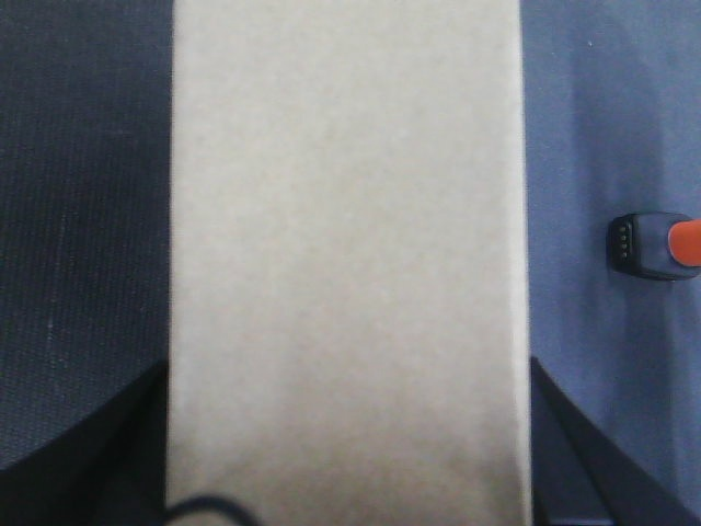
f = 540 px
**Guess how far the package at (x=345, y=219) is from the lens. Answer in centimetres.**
8.1 centimetres

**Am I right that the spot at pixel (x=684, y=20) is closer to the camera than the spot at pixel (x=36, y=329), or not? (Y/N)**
N

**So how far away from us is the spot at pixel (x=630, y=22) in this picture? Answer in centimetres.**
47.6 centimetres

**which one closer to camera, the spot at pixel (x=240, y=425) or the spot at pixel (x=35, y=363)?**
The spot at pixel (x=240, y=425)

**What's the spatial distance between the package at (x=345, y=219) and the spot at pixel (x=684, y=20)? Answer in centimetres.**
59.3 centimetres

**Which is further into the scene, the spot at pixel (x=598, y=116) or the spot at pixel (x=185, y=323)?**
The spot at pixel (x=598, y=116)

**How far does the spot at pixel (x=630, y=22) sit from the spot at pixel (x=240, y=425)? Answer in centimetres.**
52.8 centimetres

